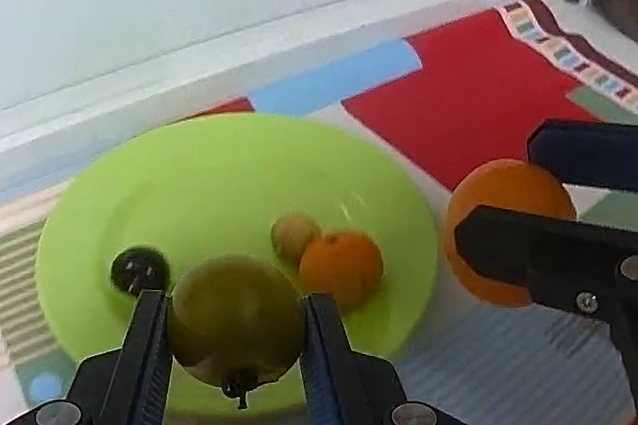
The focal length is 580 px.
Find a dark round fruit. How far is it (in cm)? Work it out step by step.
Pixel: (139, 268)
Endpoints: (109, 275), (168, 266)
Size in pixels = √((168 - 109)² + (275 - 266)²) = 60 px
Actual size ≈ 3.0 cm
Distance from the camera = focal length · actual size / size in pixels = 580 · 3.0 / 60 = 29.0 cm
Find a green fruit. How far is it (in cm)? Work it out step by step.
Pixel: (233, 314)
Endpoints: (178, 284), (294, 361)
Size in pixels = √((294 - 178)² + (361 - 284)²) = 139 px
Actual size ≈ 2.7 cm
Distance from the camera = focal length · actual size / size in pixels = 580 · 2.7 / 139 = 11.3 cm
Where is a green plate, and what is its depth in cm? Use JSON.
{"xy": [202, 187], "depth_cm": 35.9}
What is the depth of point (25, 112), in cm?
35.6
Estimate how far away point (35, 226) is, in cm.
34.2
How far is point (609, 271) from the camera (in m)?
0.089
